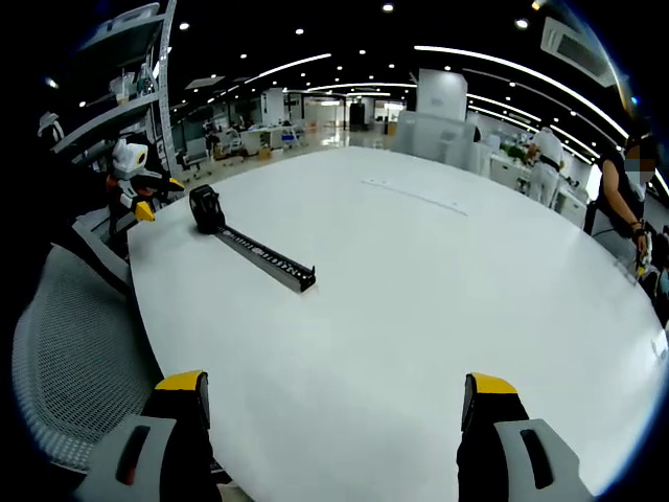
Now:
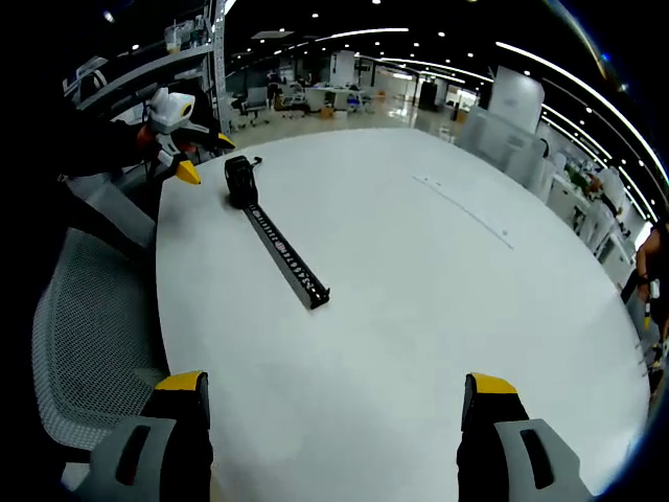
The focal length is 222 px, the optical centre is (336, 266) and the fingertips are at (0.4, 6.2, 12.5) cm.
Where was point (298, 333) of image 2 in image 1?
[289, 317]
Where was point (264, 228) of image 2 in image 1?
[238, 241]
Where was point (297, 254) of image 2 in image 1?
[275, 252]
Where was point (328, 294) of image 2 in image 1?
[314, 274]
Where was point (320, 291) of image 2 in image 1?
[305, 273]
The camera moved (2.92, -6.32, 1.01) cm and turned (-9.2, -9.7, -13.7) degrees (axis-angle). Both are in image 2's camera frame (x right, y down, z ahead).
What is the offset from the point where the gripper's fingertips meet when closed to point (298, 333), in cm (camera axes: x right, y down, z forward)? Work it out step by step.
Same point in image 1: (289, 317)
Lens distortion: small
With the camera's turn undone = (289, 317) rotated by (9.2, 9.7, 13.7) degrees = (321, 272)
Parallax in y = 272 − 333 = -61 px
Pixels from centre = 272 − 266 = 6 px
Depth = (focal length × move down − pixels from centre × move ahead) ÷ parallax = (222 × (-6.32) − 6 × 1.01) ÷ (-61) = (-1403.04 − 6.06) ÷ (-61) = -1409.1 ÷ (-61) = 23.1 cm
Right of the camera ≈ -4.2 cm
Down from the camera ≈ 7.2 cm
From the fingertips = (right, down, depth) − fingertips = (-4.2, 7.2, 23.1) − (0.4, 6.2, 12.5) = (-4.6, 1.0, 10.6) cm
Between the fingers? no
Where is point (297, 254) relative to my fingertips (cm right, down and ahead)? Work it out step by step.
Same point in image 1: (275, 252)
Lens distortion: small
With the camera's turn undone = (275, 252) rotated by (9.2, 9.7, 13.7) degrees = (322, 207)
Parallax in y = 207 − 254 = -47 px
Pixels from centre = 207 − 266 = -59 px
Depth = (focal length × move down − pixels from centre × move ahead) ÷ parallax = (222 × (-6.32) − (-59) × 1.01) ÷ (-47) = (-1403.04 − (-59.59)) ÷ (-47) = -1343.45 ÷ (-47) = 28.6 cm
Right of the camera = (x − centre x) × depth ÷ focal length = (297 − 336) × 28.6 ÷ 222 = -5.0 cm
Down from the camera = (y − centre y) × depth ÷ focal length = (254 − 266) × 28.6 ÷ 222 = -1.5 cm
From the fingertips = (right, down, depth) − fingertips = (-5.0, -1.5, 28.6) − (0.4, 6.2, 12.5) = (-5.4, -7.7, 16.1) cm
Between the fingers? no
